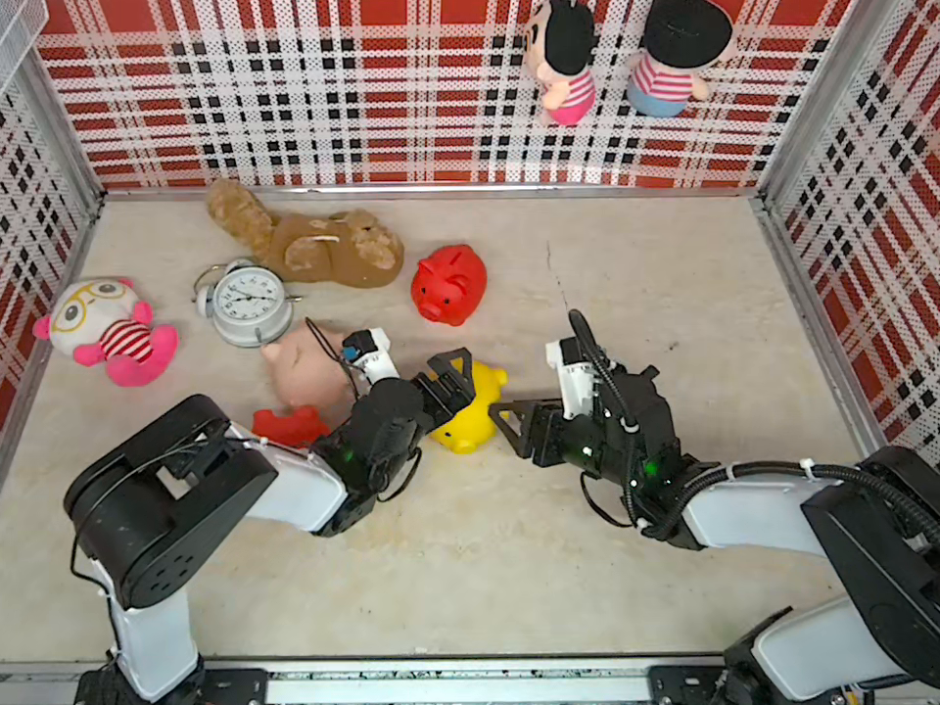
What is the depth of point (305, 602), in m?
0.824
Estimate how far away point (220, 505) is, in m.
0.490
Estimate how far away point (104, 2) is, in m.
0.998
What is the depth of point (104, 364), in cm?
96.1
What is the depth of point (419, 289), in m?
1.023
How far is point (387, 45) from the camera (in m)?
1.074
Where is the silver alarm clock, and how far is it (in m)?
(246, 302), 1.047 m
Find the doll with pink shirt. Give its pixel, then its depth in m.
(559, 33), 0.988 m
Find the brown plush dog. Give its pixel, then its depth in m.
(346, 248), 1.040 m
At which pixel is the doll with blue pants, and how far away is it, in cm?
(683, 34), 94.1 cm
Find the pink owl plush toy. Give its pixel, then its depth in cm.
(100, 316), 99.1 cm
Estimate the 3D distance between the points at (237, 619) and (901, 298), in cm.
94.4
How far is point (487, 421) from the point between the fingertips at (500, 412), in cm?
2.6
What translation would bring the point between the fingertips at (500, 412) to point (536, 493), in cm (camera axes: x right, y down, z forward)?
4.6, 10.3, 1.0
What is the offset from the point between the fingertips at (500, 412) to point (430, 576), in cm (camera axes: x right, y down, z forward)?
-9.0, 17.8, -5.9
